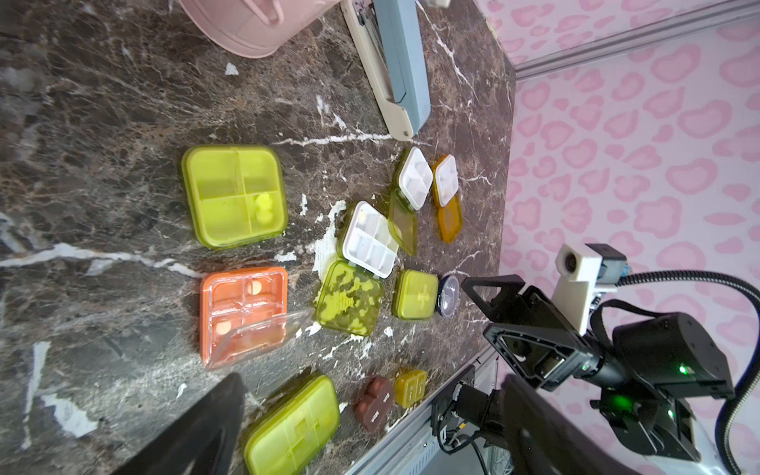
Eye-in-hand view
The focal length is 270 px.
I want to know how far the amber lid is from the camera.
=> 0.488 m
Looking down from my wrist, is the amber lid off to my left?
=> no
